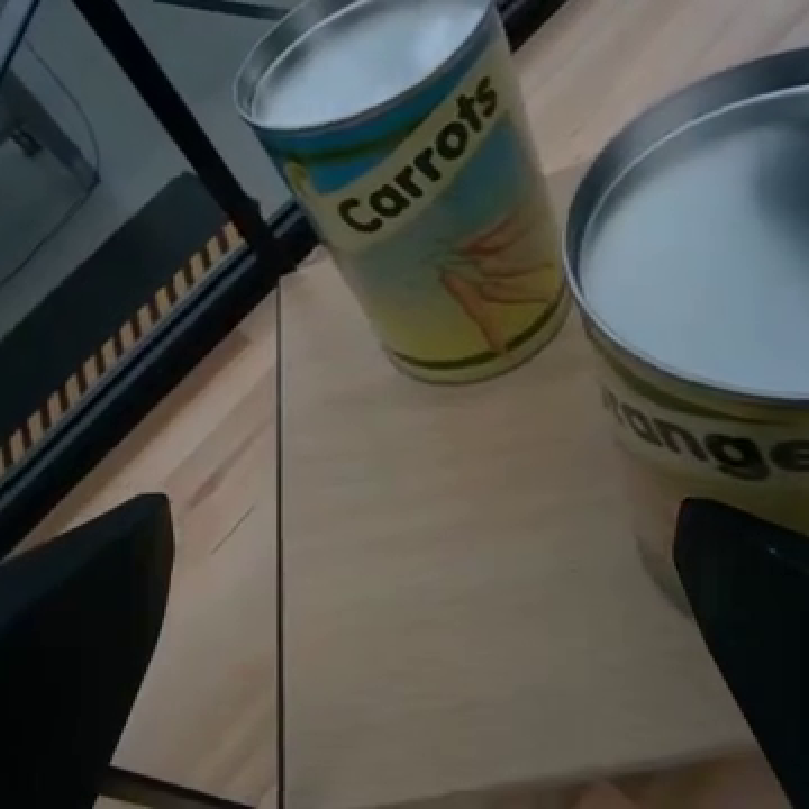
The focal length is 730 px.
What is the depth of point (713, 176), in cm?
11.2
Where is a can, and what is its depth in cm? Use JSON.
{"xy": [376, 86], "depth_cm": 17.3}
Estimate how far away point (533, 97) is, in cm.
39.3
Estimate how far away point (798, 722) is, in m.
0.083
